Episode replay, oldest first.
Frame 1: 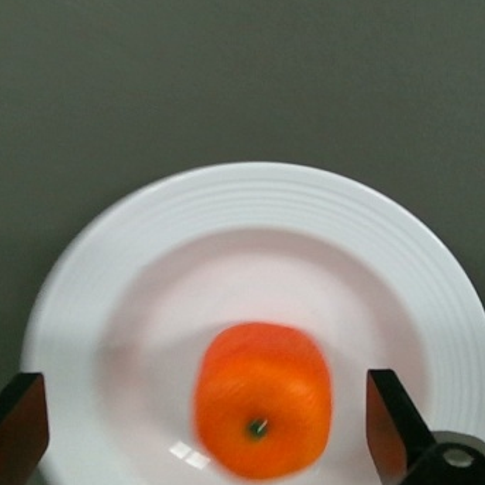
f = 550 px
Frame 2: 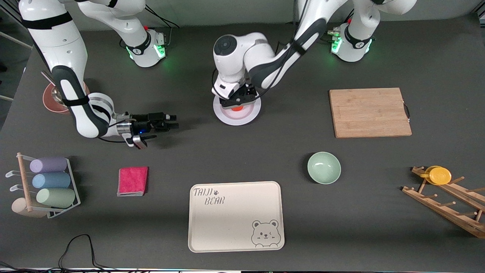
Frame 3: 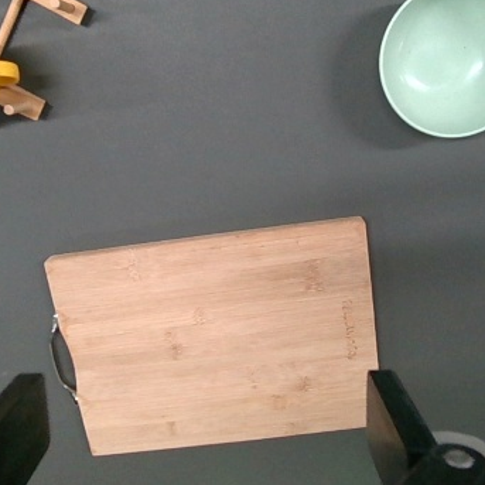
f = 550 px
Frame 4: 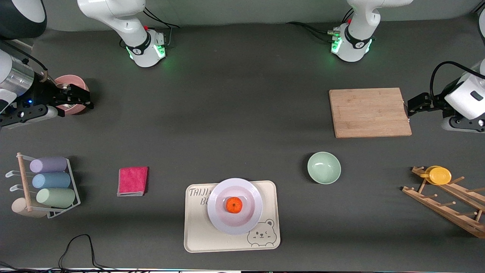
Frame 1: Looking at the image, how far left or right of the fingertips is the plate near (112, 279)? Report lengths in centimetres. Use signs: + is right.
-5.3
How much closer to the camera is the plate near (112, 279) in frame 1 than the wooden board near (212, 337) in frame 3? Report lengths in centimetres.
31.9
